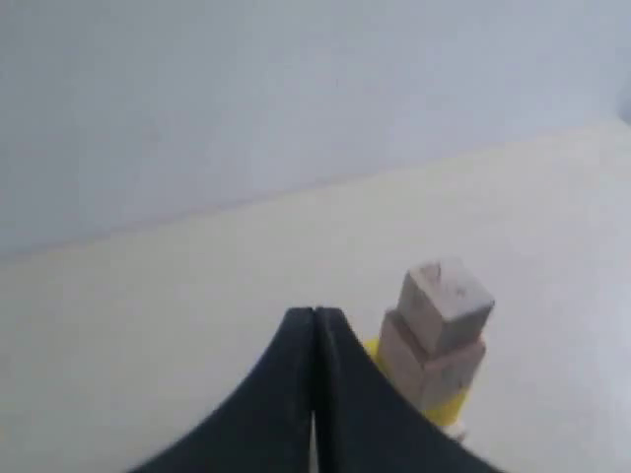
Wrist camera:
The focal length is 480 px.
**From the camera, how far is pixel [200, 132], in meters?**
0.581m.

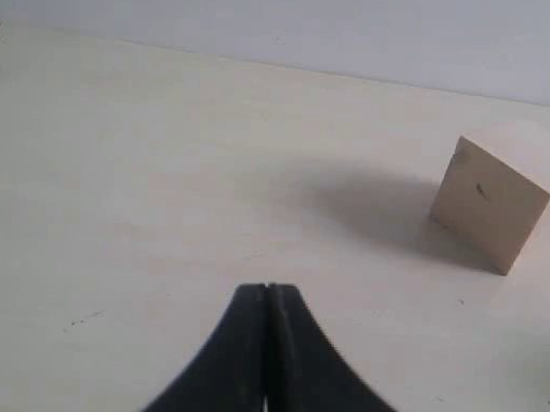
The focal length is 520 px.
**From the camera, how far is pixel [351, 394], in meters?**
0.076m.

